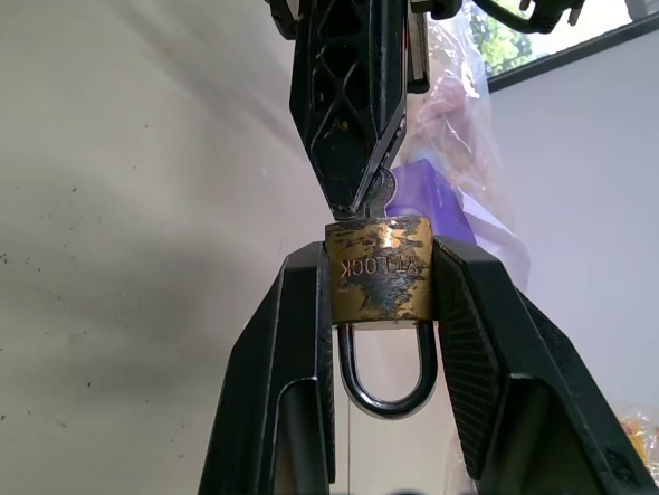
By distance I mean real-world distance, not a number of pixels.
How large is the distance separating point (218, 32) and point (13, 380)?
22.4cm

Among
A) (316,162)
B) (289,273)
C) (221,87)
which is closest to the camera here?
(289,273)

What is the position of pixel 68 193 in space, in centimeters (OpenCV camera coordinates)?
(-9.8, -2.0, 16.2)

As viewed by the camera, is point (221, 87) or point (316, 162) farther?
point (221, 87)

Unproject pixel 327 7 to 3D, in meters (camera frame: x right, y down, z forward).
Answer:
(0.000, -0.056, 0.102)

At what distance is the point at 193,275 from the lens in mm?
204

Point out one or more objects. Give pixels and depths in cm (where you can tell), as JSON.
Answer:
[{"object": "brass padlock", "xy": [381, 266], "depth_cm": 9.2}, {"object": "silver shackle", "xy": [384, 390]}]

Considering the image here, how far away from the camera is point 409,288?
9.2 centimetres

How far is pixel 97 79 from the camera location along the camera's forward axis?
18.6cm

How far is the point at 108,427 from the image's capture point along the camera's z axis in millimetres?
154

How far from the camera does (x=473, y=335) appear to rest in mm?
70

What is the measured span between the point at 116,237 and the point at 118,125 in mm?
52

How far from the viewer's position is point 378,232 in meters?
0.094

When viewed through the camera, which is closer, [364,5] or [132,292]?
[364,5]

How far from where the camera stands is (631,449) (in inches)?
2.17

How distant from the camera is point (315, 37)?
3.98 inches

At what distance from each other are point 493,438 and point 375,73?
0.252ft

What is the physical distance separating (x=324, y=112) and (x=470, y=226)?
0.466 m
